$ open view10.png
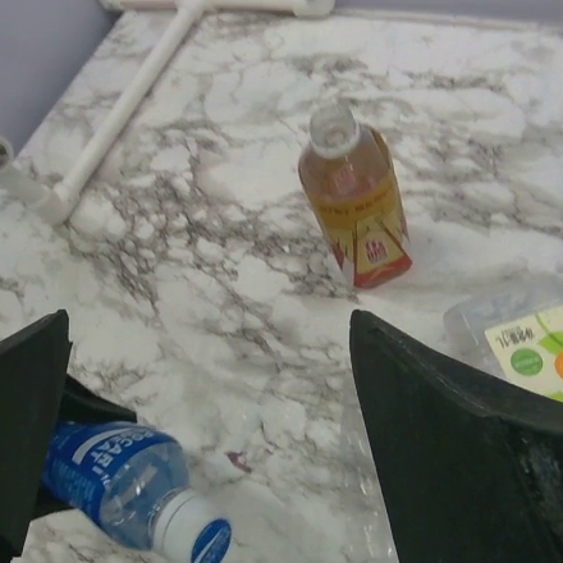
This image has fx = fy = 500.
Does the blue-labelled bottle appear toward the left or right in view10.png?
Left
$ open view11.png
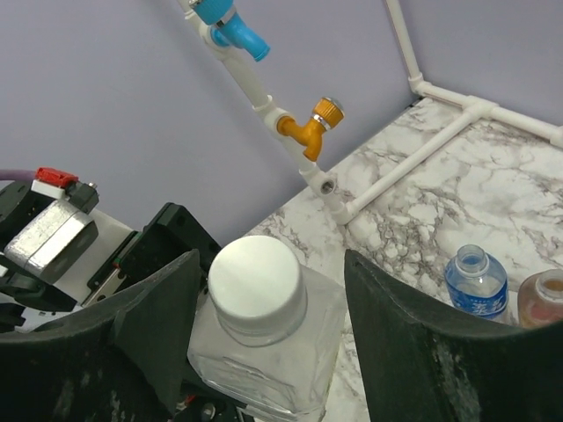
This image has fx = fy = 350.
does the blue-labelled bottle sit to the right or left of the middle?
Right
